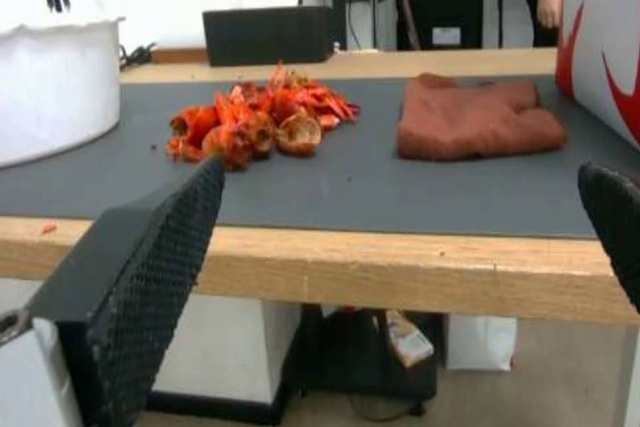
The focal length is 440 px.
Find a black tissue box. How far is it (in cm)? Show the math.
Position in the image: (260, 36)
Endpoints: (205, 39), (328, 33)
Size in pixels = sqrt((328 - 205)**2 + (39 - 33)**2) = 123 px
Real size ~ 23.4 cm
Depth = focal length * real size / size in pixels = 440 * 23.4 / 123 = 83.7 cm
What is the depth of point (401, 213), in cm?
26.7
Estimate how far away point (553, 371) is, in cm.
123.2
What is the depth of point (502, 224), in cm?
25.0
